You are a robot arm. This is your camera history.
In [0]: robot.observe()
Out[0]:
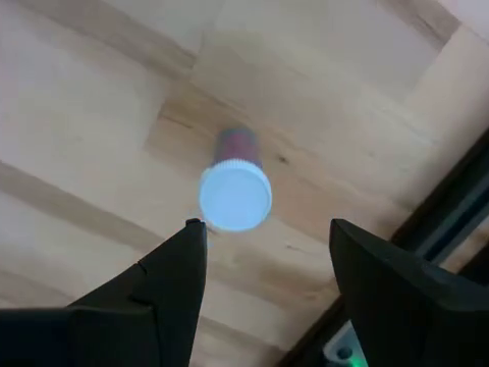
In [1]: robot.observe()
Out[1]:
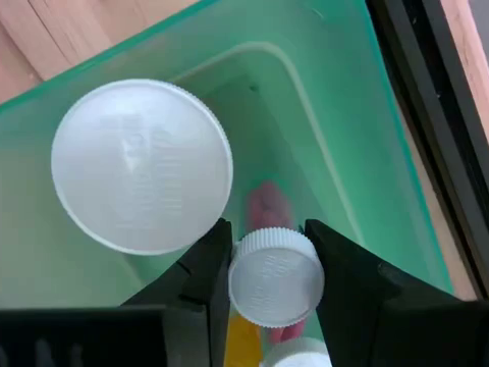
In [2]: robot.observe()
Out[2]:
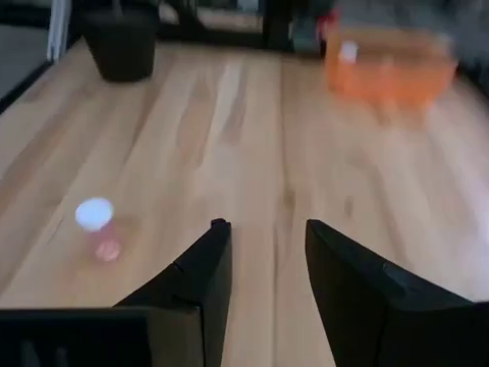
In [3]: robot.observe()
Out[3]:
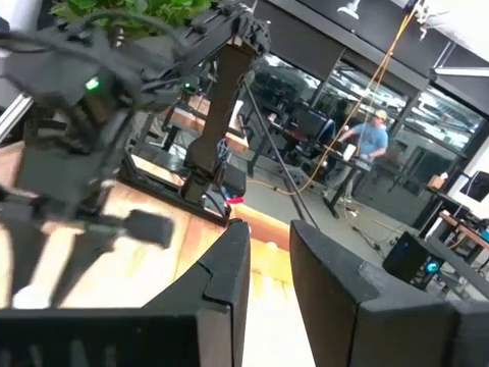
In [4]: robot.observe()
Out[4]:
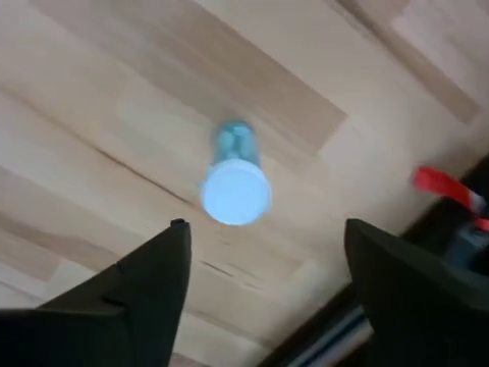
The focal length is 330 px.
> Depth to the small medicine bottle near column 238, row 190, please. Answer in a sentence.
The small medicine bottle near column 238, row 190 sits about 5.0 inches away.
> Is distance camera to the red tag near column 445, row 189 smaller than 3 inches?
No.
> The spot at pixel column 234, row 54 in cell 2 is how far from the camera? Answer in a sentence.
It's about 24.2 inches away.
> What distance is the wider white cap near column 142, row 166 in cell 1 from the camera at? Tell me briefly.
Roughly 3.2 inches from the viewpoint.
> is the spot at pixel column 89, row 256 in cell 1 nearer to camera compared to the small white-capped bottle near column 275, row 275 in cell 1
No.
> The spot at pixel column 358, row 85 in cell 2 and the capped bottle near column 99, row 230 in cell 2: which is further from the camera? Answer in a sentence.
The spot at pixel column 358, row 85 in cell 2 is further away.
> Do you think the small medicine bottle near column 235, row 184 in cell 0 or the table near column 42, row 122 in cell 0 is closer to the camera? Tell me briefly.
Closer: the small medicine bottle
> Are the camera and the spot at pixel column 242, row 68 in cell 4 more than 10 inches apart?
No.
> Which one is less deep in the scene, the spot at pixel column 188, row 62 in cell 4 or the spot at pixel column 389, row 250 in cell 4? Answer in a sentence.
That's the spot at pixel column 389, row 250 in cell 4.
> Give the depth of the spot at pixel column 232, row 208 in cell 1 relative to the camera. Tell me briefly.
6.2 inches.
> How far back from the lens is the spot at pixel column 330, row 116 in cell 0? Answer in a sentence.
I'd say 6.7 inches.
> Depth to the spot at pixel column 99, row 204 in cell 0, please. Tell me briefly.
Roughly 7.6 inches.
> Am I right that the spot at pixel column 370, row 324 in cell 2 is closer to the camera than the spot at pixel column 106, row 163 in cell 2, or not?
Yes.
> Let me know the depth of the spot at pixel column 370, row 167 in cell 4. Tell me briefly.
Maybe 7.6 inches.
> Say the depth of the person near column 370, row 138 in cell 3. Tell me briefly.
Around 180.1 inches.
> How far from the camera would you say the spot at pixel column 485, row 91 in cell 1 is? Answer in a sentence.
It's 5.8 inches away.
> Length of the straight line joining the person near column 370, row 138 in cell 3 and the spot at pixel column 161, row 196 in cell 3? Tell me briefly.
~171.6 inches
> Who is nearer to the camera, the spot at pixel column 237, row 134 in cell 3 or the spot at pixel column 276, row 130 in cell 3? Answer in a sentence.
I'd say the spot at pixel column 237, row 134 in cell 3.
